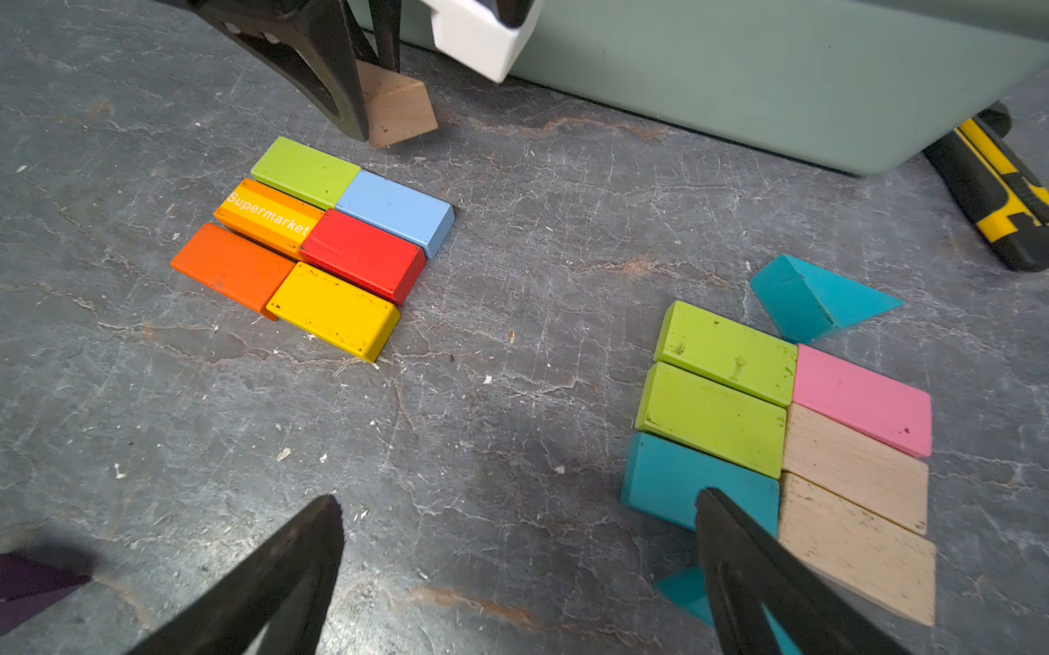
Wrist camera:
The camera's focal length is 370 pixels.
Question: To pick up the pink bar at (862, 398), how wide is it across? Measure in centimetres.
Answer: Approximately 2.9 cm.

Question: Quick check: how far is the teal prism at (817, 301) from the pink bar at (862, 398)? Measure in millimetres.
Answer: Approximately 46 mm.

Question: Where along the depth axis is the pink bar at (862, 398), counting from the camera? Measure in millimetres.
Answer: Approximately 169 mm.

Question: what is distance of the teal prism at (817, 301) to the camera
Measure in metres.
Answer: Approximately 0.172 m.

